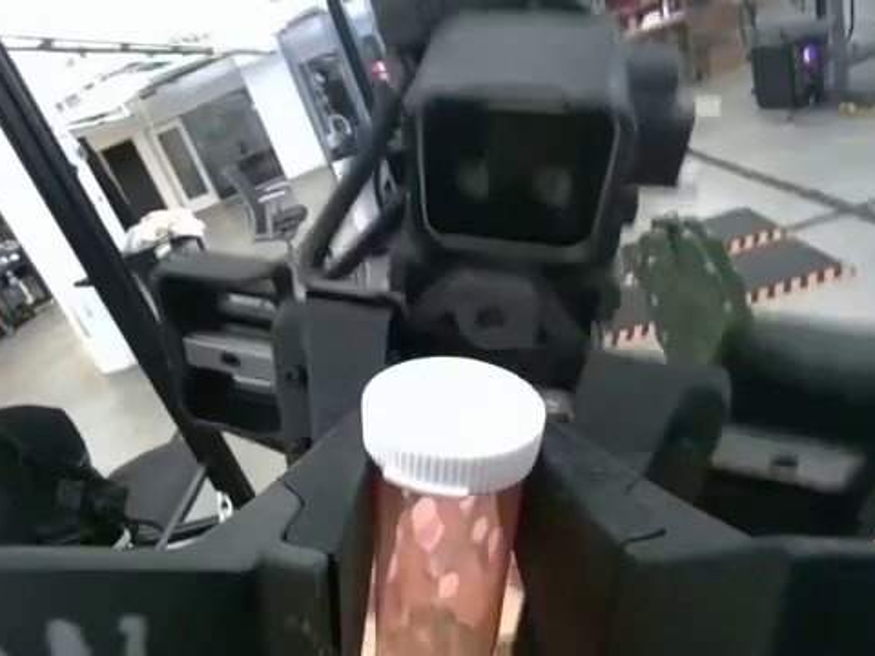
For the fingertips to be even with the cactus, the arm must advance 30.1 cm.
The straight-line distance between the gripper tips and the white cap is 2.7 cm.
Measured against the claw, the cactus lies right.
